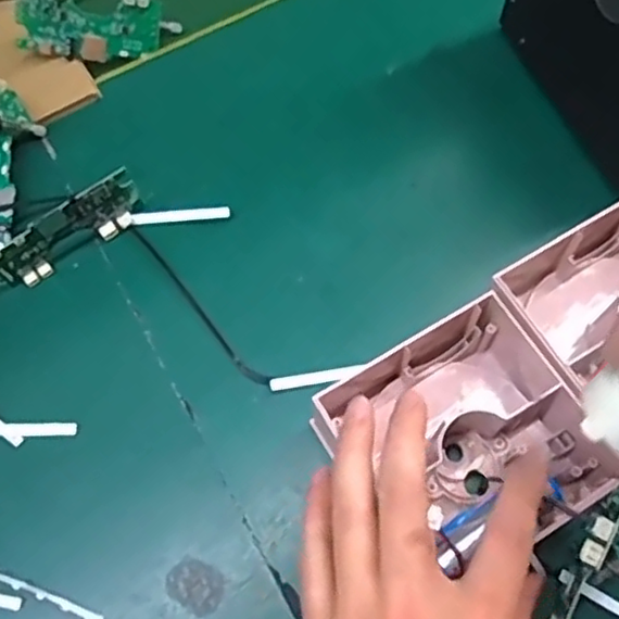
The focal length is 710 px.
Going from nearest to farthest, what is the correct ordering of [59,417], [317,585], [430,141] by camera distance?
[317,585] < [59,417] < [430,141]

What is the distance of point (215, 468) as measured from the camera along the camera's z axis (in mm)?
349

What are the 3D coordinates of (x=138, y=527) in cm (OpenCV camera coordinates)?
(-8.1, 10.4, 33.9)

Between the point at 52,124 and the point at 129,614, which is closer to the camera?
the point at 129,614

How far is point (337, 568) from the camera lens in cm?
26.8

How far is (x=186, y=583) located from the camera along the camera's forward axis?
0.33 meters

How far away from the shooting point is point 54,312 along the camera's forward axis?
384mm

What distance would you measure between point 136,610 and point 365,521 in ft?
0.42

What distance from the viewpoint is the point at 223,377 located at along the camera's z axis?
0.36 m

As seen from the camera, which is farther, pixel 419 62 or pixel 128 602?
pixel 419 62

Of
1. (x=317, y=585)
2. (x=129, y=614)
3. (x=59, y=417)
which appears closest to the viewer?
(x=317, y=585)

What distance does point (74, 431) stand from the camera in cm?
35.6

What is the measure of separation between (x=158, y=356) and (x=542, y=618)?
0.22 meters

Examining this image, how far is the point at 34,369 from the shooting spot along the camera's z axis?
0.37 m

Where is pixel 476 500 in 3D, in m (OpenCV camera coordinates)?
(0.078, 0.089, 0.329)

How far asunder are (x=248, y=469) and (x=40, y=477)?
0.10m

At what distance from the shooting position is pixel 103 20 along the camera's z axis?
441 mm

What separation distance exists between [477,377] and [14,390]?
0.772 feet

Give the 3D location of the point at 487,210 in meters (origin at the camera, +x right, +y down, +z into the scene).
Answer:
(0.102, -0.057, 0.404)

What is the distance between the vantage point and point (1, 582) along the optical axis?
1.066 feet

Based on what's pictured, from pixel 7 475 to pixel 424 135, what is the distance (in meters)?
0.29

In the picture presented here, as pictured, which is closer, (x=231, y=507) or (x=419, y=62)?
(x=231, y=507)

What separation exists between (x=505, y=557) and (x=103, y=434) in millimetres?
203
